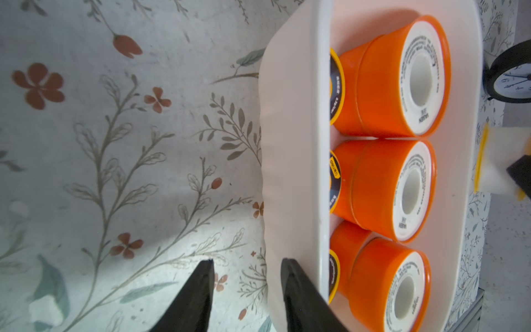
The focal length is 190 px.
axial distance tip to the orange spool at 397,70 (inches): 1.9
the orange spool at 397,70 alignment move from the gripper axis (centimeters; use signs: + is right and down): [+7.9, -8.5]
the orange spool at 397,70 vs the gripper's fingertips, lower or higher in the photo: higher
